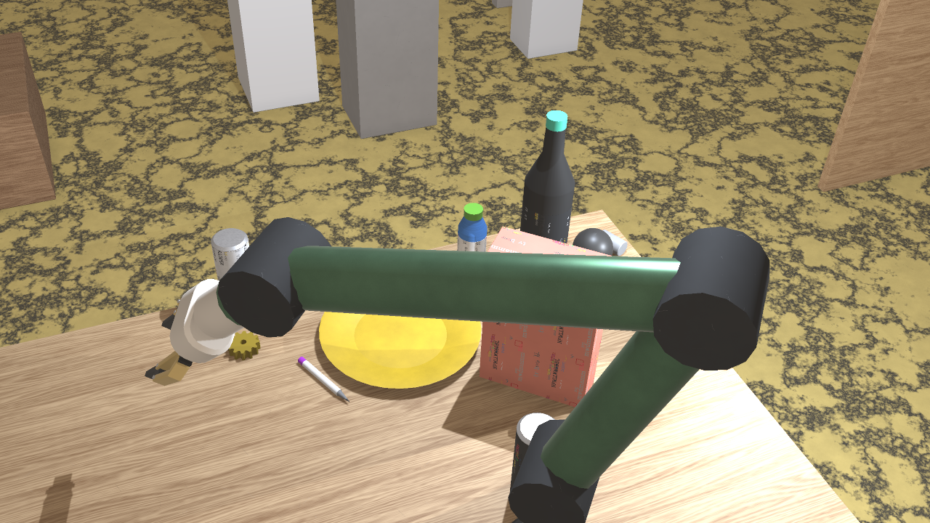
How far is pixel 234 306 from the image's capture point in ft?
3.081

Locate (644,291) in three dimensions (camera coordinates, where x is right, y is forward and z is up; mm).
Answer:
(150, 792, -25)

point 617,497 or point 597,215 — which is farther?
point 597,215

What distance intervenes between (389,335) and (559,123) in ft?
1.320

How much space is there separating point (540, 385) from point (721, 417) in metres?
0.257

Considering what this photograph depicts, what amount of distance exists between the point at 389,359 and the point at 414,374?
5.1 cm

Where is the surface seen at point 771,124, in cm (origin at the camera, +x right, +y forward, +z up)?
(109.6, 337.6, 49.0)

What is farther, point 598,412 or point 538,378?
point 538,378

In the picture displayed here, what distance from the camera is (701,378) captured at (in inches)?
54.34

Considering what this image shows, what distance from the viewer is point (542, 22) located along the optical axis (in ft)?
11.807

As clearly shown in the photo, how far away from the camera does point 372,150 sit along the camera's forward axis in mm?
3168

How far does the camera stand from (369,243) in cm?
279.7

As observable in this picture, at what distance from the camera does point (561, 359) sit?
4.203 feet

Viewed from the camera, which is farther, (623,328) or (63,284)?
(63,284)

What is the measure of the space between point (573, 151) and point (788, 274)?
83.9 centimetres

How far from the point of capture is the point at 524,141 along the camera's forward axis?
3.242m

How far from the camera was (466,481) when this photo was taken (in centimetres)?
122.8
